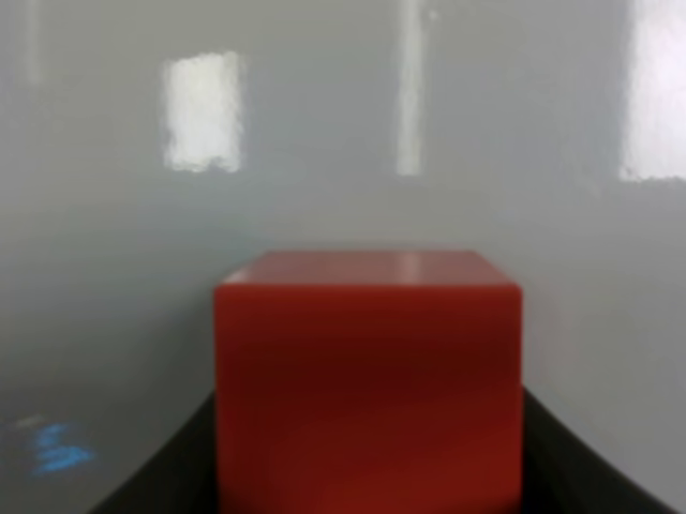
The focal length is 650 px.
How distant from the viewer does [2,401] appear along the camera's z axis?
0.13 m

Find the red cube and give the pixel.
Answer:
[367,379]
